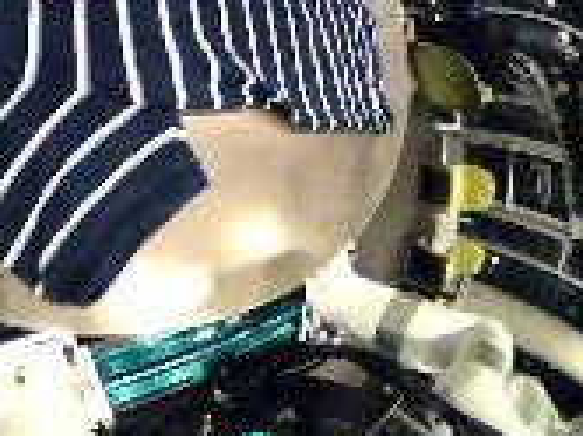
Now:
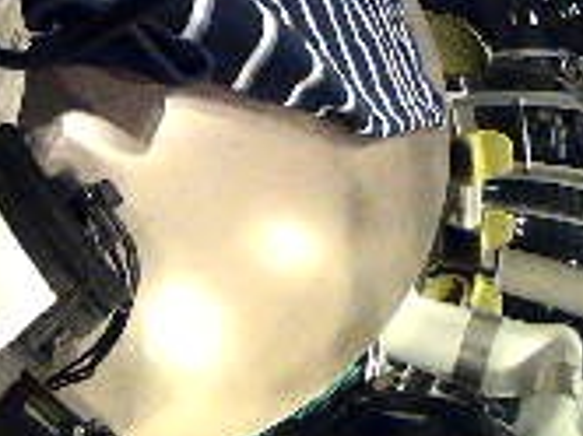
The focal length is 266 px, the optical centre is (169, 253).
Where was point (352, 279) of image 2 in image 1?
[277, 228]
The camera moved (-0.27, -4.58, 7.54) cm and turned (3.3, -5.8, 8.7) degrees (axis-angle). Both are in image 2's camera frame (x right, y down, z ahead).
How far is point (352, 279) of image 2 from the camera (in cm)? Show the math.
Match in image 1: (277, 228)
Lens distortion: too large to triangulate
Depth by eye ~ 16.3 cm
